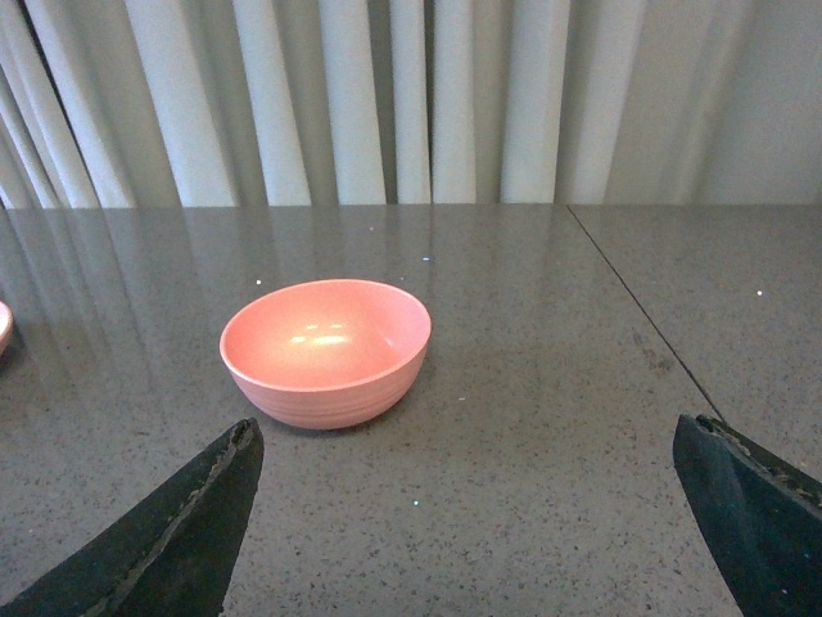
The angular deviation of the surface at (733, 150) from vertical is 1 degree.
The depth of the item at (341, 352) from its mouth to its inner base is 56 mm.
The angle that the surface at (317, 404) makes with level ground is 72 degrees.
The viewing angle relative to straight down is 61 degrees.
